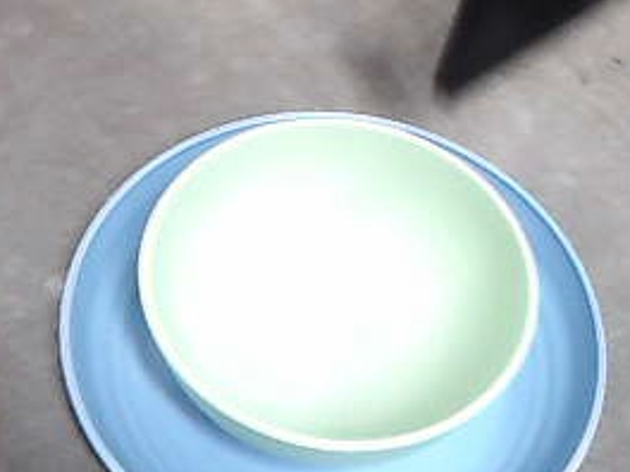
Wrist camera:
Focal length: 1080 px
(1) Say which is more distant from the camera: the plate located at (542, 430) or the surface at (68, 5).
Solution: surface at (68, 5)
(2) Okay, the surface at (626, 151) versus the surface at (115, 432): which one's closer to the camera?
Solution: surface at (115, 432)
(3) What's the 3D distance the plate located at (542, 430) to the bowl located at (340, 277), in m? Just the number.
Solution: 0.099
